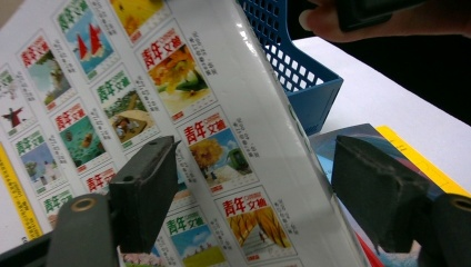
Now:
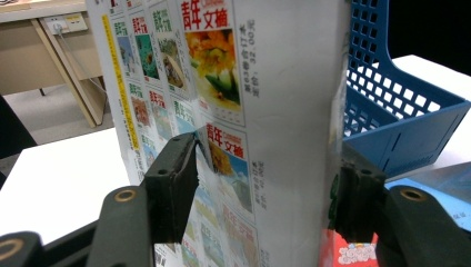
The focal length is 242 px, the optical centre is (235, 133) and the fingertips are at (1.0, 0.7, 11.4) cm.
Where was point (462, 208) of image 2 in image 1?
[329, 166]
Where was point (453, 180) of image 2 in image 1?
[327, 144]
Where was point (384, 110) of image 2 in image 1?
[286, 85]
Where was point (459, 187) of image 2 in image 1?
[330, 150]
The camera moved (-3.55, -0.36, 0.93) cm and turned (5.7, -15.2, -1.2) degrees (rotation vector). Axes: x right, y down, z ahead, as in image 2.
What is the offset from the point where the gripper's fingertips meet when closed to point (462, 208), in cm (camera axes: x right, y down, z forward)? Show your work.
Match in image 1: (329, 166)
Lens distortion: small
With the camera's turn undone = (329, 166) rotated by (-5.7, 15.2, 1.2) degrees = (416, 202)
Parallax in x = 416 - 462 = -46 px
Pixels from centre = 416 - 235 = 181 px
Depth = (focal length · move right - pixels from centre · move ahead) / parallax = (242 · (-3.55) - 181 · 0.93) / (-46) = (-859.1 - 168.33) / (-46) = -1027.43 / (-46) = 22.3 cm
Right of the camera ≈ 21.2 cm
Down from the camera ≈ 7.0 cm
Offset = (right, down, depth) - fingertips = (21.2, 7.0, 22.3) - (1.0, 0.7, 11.4) = (20.2, 6.3, 10.9) cm
Is that point where the fingertips would close? no
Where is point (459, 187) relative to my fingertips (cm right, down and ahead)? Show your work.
Match in image 1: (330, 150)
Lens distortion: small
With the camera's turn undone = (330, 150) rotated by (-5.7, 15.2, 1.2) degrees = (416, 182)
Parallax in x = 416 - 459 = -43 px
Pixels from centre = 416 - 235 = 181 px
Depth = (focal length · move right - pixels from centre · move ahead) / parallax = (242 · (-3.55) - 181 · 0.93) / (-43) = (-859.1 - 168.33) / (-43) = -1027.43 / (-43) = 23.9 cm
Right of the camera ≈ 22.4 cm
Down from the camera ≈ 5.4 cm
Offset = (right, down, depth) - fingertips = (22.4, 5.4, 23.9) - (1.0, 0.7, 11.4) = (21.4, 4.7, 12.5) cm
Is that point where the fingertips would close? no
